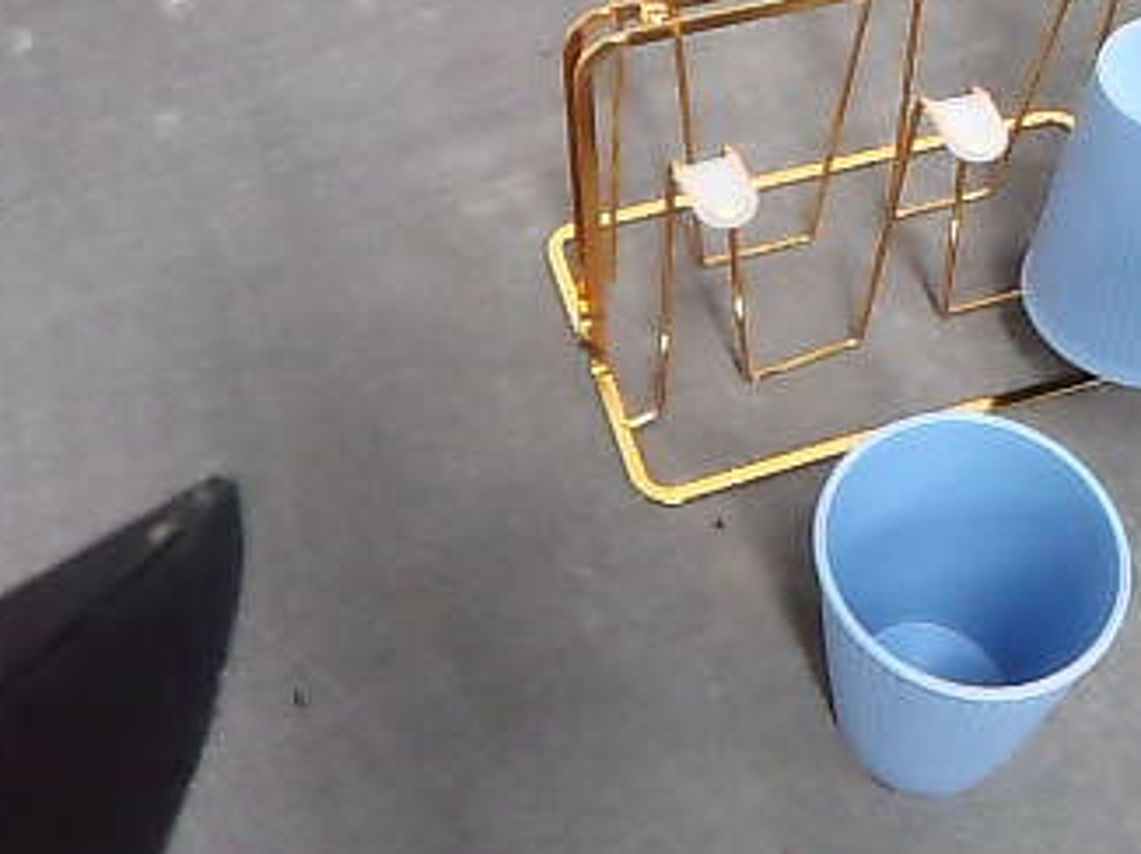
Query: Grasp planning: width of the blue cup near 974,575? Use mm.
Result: 80
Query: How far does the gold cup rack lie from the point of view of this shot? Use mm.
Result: 455
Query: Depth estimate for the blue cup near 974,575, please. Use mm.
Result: 482
